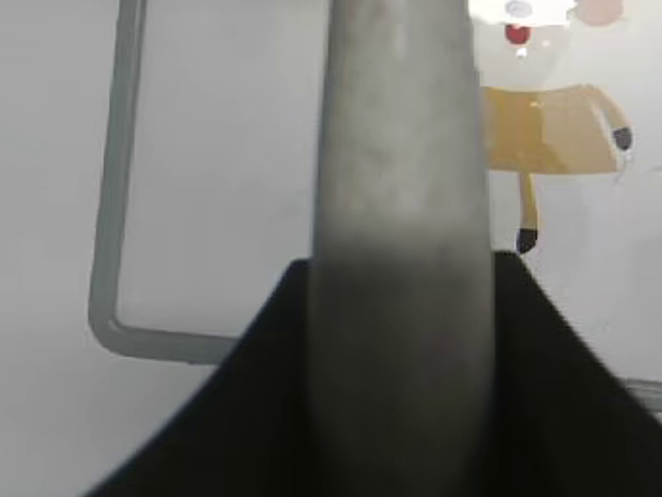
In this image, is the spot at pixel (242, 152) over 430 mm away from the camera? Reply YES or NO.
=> NO
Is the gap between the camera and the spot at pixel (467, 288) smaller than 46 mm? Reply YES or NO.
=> NO
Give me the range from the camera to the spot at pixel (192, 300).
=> The spot at pixel (192, 300) sits about 282 mm away.
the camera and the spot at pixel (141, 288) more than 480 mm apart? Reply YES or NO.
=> NO
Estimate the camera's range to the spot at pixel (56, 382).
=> Somewhere near 296 mm.
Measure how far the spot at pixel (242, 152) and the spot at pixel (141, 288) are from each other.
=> My estimate is 50 mm.
